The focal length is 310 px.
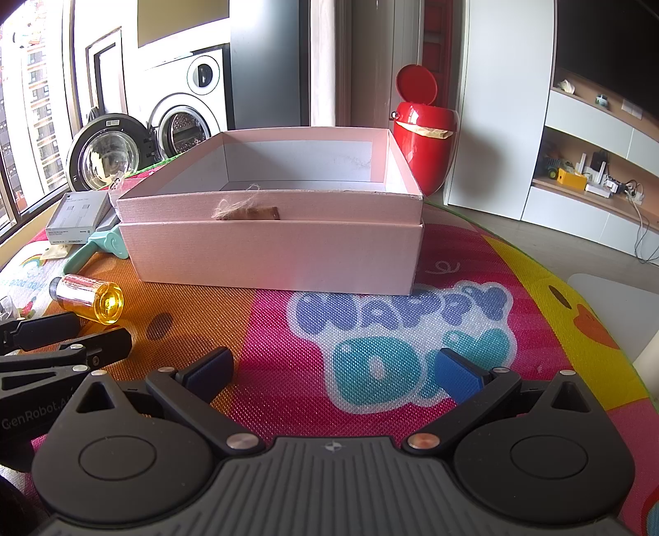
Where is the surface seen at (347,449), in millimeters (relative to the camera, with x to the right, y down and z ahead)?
(3, 34, 54)

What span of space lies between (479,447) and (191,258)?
0.619ft

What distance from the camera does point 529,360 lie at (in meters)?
0.14

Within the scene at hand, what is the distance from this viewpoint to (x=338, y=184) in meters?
0.34

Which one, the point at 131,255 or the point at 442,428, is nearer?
the point at 442,428

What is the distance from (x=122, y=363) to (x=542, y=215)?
181.6 cm

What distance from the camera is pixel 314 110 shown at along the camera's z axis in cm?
103.6

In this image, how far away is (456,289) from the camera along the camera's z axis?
7.64 inches

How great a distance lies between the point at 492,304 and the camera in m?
0.18

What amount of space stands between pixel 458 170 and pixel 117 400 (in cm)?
163.6

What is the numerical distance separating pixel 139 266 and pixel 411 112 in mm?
1076

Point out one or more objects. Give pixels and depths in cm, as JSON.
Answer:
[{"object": "mat", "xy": [412, 330], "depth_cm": 16.9}, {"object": "open pink box", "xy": [271, 256], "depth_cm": 18.0}, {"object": "red bin", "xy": [424, 136], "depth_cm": 98.2}, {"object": "amber bottle", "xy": [88, 298], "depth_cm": 14.8}]

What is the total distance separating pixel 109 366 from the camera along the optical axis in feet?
0.46

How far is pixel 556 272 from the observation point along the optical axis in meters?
1.13

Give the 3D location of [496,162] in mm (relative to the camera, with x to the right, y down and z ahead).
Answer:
(819, -583, 1316)

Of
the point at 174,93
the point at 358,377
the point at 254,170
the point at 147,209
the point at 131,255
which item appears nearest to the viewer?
the point at 358,377

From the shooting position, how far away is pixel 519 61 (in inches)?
37.77

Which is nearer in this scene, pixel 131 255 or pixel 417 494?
pixel 417 494
